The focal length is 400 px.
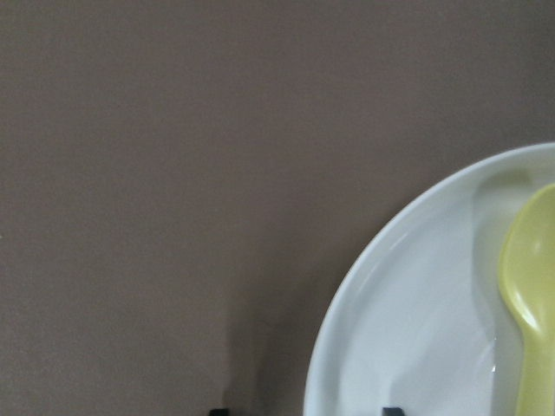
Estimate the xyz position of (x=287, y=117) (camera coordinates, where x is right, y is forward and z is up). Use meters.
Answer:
(0.003, 0.142, 0.033)

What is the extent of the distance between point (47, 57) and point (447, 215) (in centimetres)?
14.8

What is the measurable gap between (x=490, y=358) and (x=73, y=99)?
177 millimetres

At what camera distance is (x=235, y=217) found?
0.14 metres

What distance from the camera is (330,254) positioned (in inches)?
5.81

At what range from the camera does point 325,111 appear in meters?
0.14

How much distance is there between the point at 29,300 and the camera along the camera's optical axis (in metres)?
0.14

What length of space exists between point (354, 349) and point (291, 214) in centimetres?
5.3

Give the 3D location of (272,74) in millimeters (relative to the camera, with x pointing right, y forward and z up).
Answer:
(-2, 140, 47)

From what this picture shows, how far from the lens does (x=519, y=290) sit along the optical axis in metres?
0.15

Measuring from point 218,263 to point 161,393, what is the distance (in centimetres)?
5.1

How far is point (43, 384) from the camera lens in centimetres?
14.1

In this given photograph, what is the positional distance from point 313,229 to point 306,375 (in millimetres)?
55

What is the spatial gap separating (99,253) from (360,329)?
0.313 feet

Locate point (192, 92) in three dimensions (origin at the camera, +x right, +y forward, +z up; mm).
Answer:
(-29, 138, 40)

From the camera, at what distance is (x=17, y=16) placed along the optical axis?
0.13m

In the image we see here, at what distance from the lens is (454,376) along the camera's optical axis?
0.496ft

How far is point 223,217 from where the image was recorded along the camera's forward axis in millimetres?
143
